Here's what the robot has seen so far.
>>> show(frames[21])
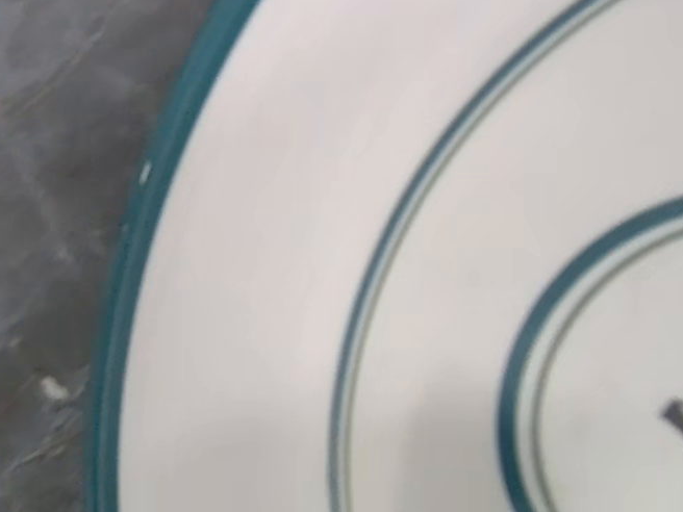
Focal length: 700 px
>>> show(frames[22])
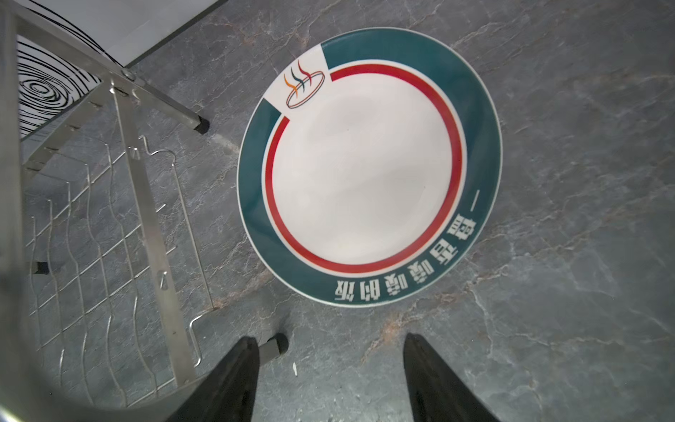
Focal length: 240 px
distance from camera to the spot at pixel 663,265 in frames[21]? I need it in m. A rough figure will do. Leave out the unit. 0.11
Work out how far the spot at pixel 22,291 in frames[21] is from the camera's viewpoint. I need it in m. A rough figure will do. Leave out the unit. 0.10
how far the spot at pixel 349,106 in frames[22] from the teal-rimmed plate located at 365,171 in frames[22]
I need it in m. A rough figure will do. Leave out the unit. 0.05
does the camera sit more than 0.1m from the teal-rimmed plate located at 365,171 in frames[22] Yes
